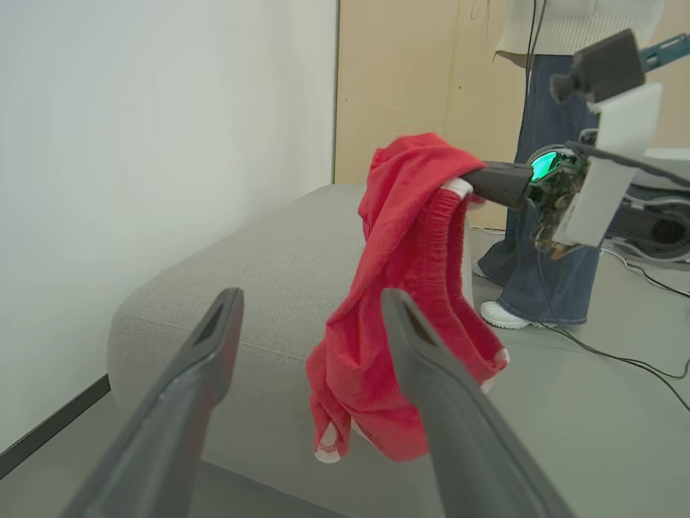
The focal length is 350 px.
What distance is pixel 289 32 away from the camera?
1306 mm

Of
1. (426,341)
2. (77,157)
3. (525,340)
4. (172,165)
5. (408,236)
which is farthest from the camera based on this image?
(525,340)

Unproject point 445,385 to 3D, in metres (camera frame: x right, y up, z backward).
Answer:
(0.021, -0.026, -0.075)

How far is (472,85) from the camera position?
165.3 centimetres

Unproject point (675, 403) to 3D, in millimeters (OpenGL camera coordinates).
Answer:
(751, -329, -823)

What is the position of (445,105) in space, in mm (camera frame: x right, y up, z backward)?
(482, 741, -1706)

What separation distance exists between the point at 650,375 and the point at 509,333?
13.00 inches

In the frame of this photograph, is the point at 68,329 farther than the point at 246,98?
No

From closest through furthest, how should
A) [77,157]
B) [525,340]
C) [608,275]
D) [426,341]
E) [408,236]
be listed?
[426,341] → [408,236] → [77,157] → [525,340] → [608,275]

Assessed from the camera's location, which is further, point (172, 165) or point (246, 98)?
point (246, 98)

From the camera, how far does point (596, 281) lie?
4.620ft

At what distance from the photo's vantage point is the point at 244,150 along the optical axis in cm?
114.6

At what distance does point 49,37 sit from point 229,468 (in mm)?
754

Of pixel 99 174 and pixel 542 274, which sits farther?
pixel 542 274

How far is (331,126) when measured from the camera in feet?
6.084

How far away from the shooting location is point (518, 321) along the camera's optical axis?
41.45 inches

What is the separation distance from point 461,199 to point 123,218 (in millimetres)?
755

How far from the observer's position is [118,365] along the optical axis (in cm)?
51.9

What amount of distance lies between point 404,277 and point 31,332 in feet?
2.296

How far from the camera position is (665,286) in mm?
1384

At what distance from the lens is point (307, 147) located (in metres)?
1.628

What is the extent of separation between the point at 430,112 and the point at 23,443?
185.6cm

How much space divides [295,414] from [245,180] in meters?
0.927
